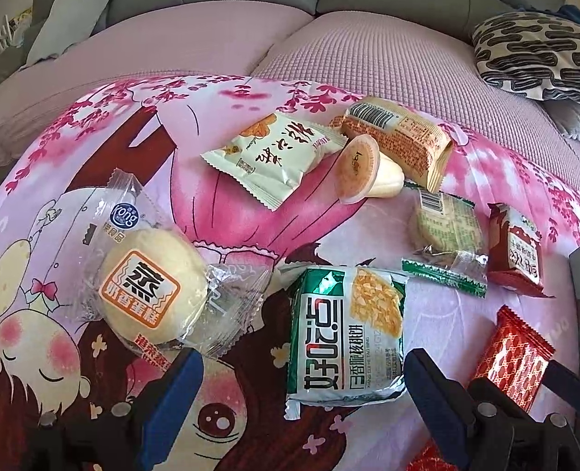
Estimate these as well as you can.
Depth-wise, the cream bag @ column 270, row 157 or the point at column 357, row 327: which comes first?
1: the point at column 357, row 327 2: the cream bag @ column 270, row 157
1
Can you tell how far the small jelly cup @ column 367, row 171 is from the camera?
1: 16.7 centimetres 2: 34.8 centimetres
1
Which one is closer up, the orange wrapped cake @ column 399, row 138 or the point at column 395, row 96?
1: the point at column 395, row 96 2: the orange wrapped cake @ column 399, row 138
2
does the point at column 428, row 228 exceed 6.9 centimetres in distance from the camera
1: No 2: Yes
2
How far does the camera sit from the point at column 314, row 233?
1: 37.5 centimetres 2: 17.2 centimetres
2
